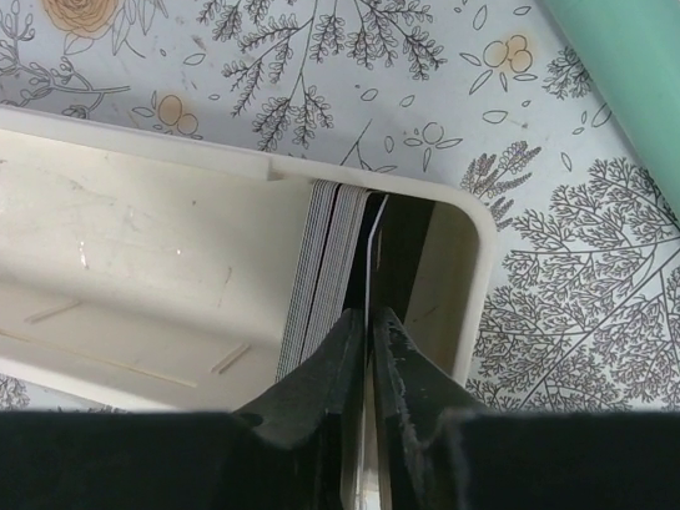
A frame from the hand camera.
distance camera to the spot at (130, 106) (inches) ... 9
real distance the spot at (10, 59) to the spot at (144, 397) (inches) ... 7
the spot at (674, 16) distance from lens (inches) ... 6
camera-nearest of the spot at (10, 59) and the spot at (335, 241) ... spot at (335, 241)
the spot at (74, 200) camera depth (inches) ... 10
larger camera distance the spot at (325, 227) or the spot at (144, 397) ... spot at (144, 397)
